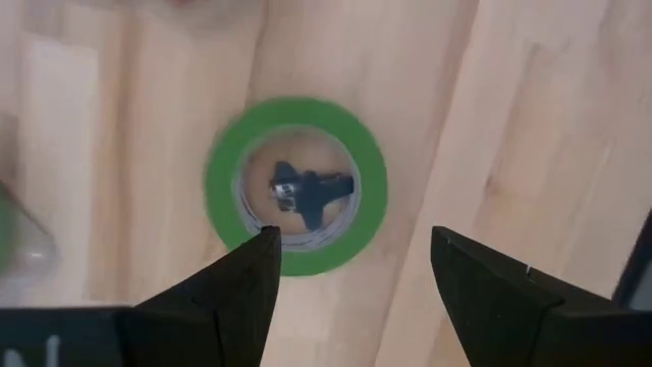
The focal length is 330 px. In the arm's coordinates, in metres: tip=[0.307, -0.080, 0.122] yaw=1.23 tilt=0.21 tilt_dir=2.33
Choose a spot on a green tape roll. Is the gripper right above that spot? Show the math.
Green tape roll: pixel (300, 111)
Spot straight below the gripper: (331, 192)
Error right in the image ≈ -0.018 m
Error up in the image ≈ 0.049 m
Image right, in the arm's axes = (cos(yaw), sin(yaw)) = (cos(1.23), sin(1.23)) = (0.334, 0.942)
Image up, in the arm's axes = (-sin(yaw), cos(yaw)) = (-0.942, 0.334)
Move = error right * image right + error up * image up = -0.018 * (0.334, 0.942) + 0.049 * (-0.942, 0.334) = (-0.052, -0.001) m
Goal = tip + move = (0.307, -0.080) + (-0.052, -0.001) = (0.255, -0.081) m
Length of the move = sqrt((-0.052)^2 + (-0.001)^2) = 0.052 m
Lined up (within 0.02 m)? 0.052 >= 0.02, so no
